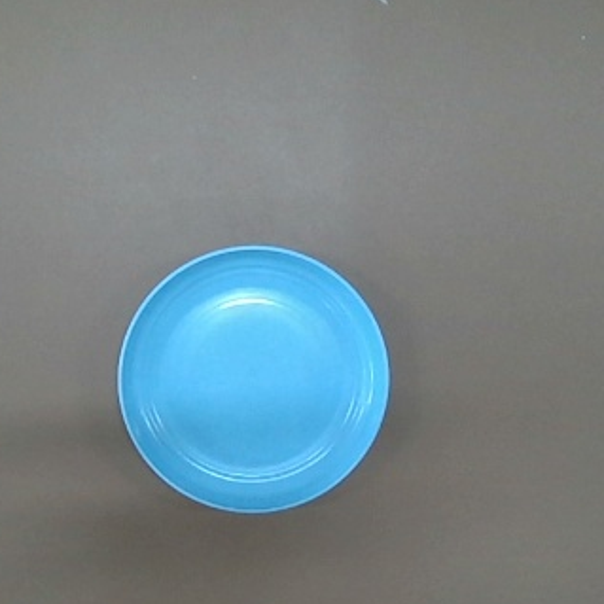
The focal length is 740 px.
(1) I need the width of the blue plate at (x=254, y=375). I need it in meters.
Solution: 0.196 m.
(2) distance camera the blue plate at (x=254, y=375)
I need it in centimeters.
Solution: 55.3 cm.
